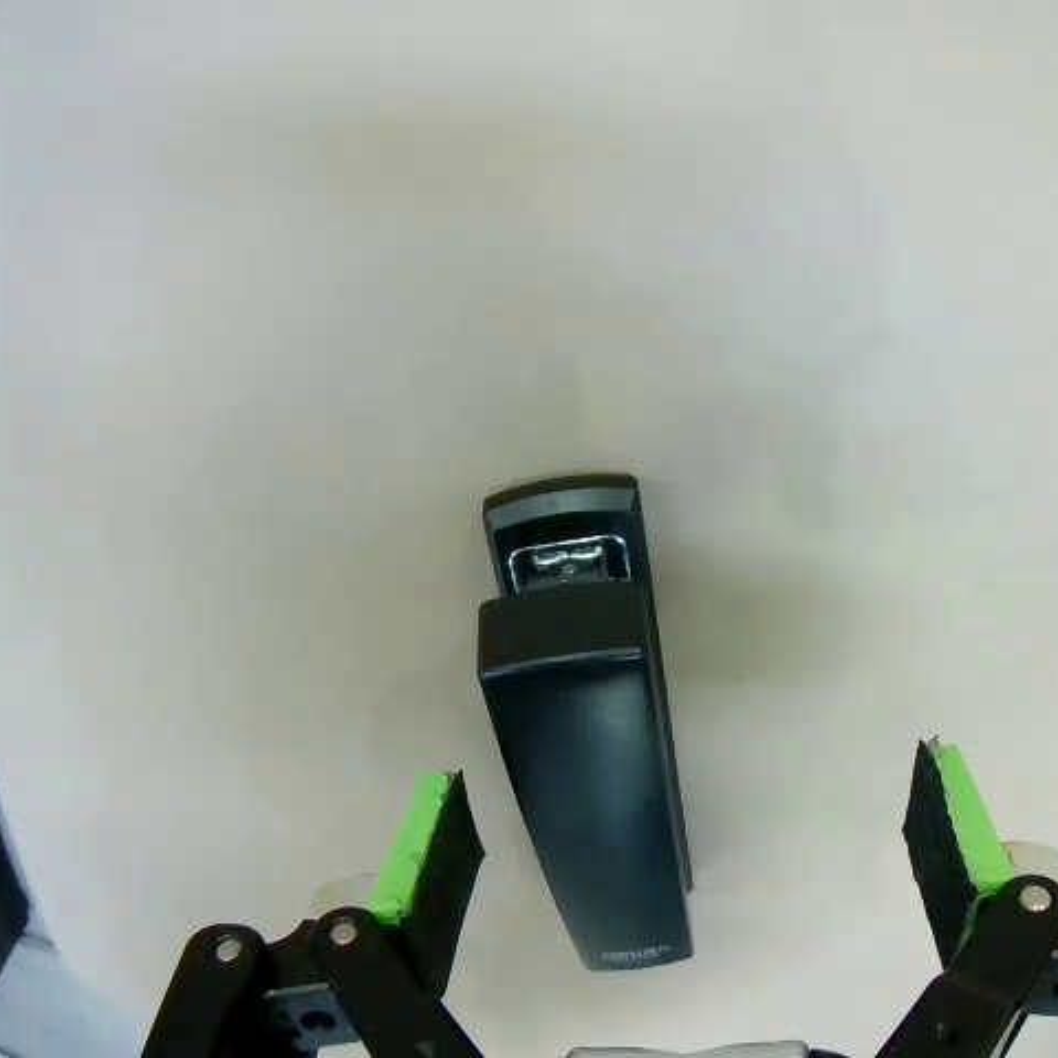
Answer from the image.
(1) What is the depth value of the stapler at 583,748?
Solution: 13.4 cm
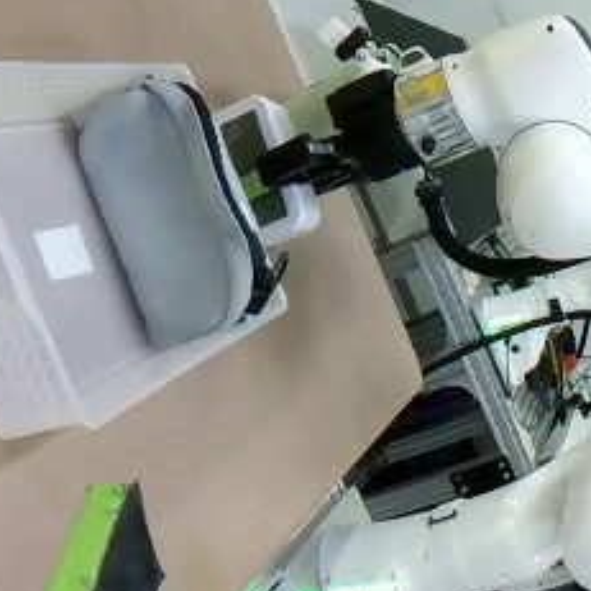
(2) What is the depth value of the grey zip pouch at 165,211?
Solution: 65.3 cm
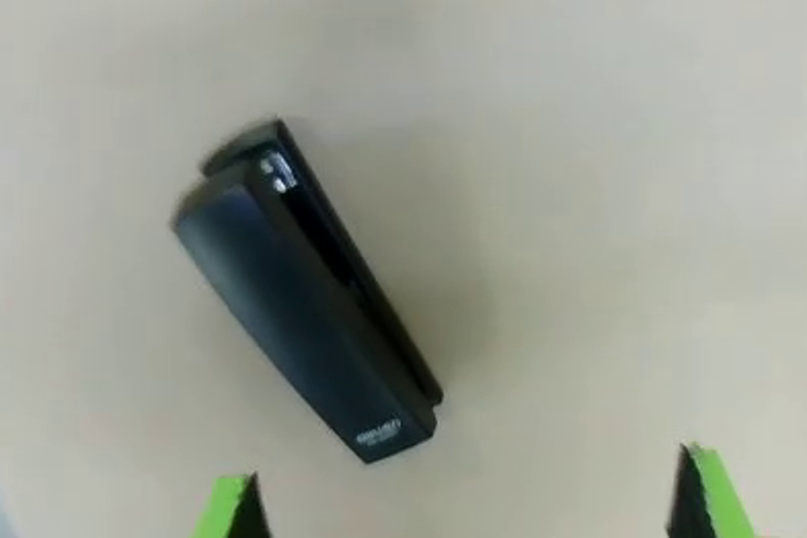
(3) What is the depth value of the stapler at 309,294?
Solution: 21.7 cm
